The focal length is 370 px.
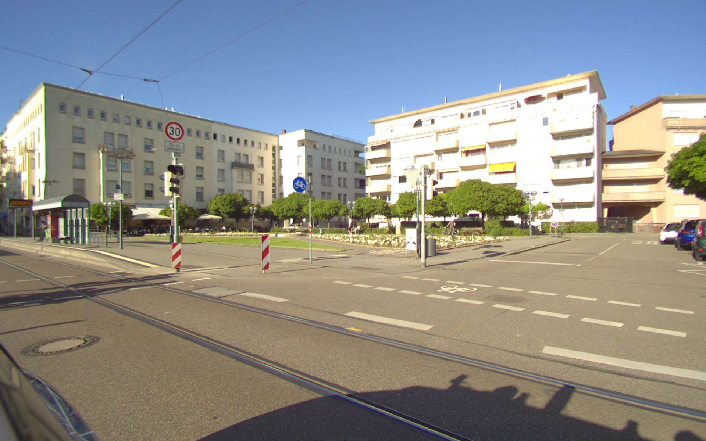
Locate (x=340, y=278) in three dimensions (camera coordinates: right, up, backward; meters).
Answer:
(-0.20, -1.61, -10.15)

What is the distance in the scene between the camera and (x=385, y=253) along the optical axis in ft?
58.7

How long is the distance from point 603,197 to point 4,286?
177 ft

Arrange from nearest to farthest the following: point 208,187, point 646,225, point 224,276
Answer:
point 224,276 → point 646,225 → point 208,187

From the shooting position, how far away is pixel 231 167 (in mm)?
64838

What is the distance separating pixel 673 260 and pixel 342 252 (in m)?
14.4

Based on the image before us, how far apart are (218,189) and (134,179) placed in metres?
13.3

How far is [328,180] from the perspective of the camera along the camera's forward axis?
7347 centimetres

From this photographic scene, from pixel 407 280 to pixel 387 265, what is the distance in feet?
12.7

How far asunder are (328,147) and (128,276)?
64101 millimetres

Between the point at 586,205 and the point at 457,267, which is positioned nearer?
the point at 457,267

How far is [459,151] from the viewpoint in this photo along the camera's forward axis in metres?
52.7

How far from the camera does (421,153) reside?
56714 mm

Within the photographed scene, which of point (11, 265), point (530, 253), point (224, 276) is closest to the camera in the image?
point (224, 276)

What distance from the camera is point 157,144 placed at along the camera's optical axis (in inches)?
2173

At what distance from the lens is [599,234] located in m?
41.9

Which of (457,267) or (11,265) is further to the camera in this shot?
(11,265)

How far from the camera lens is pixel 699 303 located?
6829 mm

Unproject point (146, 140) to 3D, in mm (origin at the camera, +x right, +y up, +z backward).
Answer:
(-29633, 11214, -54094)

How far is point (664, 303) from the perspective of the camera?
6.85 m

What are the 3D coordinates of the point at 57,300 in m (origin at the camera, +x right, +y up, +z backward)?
(-5.90, -1.60, -7.46)

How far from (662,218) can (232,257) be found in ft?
165

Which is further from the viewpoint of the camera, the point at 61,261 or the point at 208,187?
the point at 208,187
